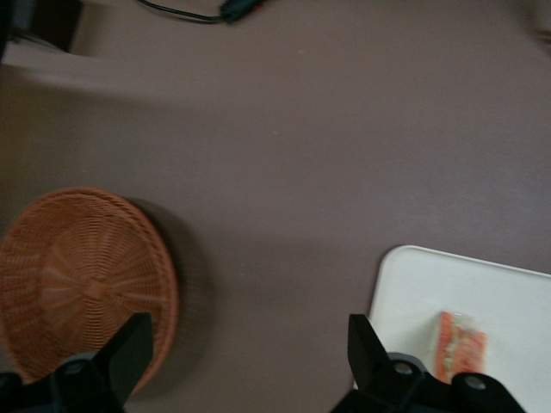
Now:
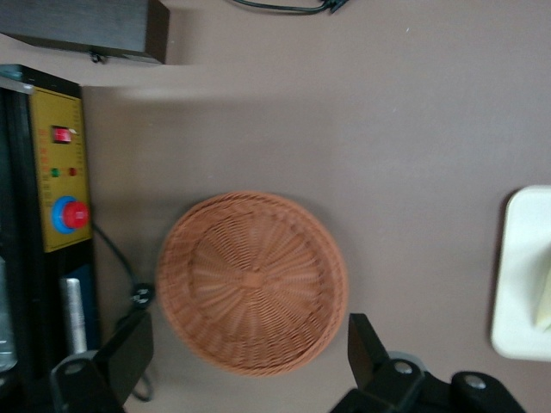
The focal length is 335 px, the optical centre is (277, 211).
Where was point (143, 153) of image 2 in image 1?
[30, 136]
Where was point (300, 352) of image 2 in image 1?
hidden
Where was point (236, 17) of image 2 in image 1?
[141, 18]
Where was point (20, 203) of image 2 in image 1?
out of view
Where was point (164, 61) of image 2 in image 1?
[67, 50]
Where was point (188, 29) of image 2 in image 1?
[96, 23]
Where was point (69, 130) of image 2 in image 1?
out of view
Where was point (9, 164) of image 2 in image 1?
out of view
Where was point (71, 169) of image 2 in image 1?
out of view
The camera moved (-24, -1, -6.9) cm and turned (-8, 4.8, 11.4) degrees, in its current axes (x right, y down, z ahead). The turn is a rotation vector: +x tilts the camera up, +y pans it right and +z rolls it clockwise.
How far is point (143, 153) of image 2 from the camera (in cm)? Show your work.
Same point in image 1: (30, 136)
Lens distortion: small
Corrected for the turn = (30, 136) rotated by (8, -4.8, -11.4) degrees = (-42, 138)
Disparity in x = -42 - 143 = -185 px
Pixels from centre = -42 - 277 = -319 px
Depth = (focal length * move right - pixels from centre * move ahead) / disparity = (335 * (-24) - (-319) * (-6.9)) / (-185) = (-8040 - 2201.1) / (-185) = -10241.1 / (-185) = 55.4 cm
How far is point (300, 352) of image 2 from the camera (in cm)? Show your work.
Same point in image 1: hidden, so can't triangulate
Estimated depth: about 52.2 cm
